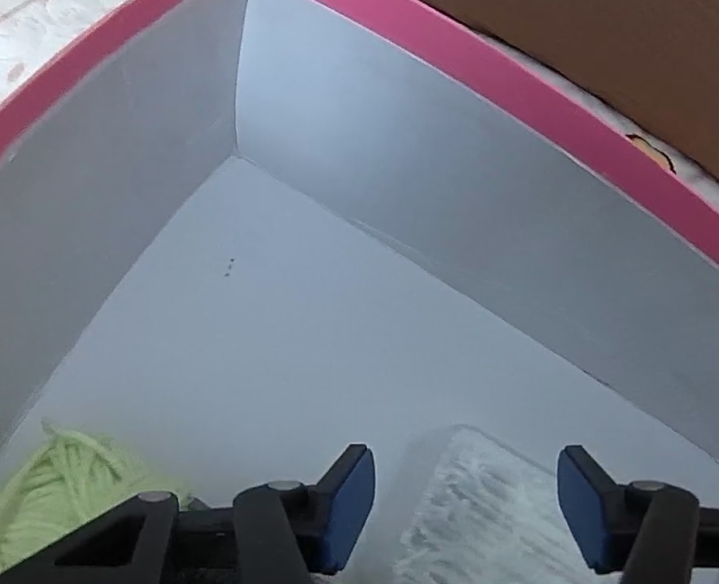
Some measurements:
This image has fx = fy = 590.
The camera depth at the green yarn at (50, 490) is 11.8 cm.
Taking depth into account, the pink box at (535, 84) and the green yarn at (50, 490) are 15.6 cm apart.
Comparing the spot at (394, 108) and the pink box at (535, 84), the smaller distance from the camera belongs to the pink box at (535, 84).
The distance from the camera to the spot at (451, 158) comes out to 18.0 cm.
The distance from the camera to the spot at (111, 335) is 20.0 cm.
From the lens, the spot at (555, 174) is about 16.2 cm away.
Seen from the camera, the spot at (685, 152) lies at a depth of 29.0 cm.
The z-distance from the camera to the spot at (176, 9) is 13.9 cm.
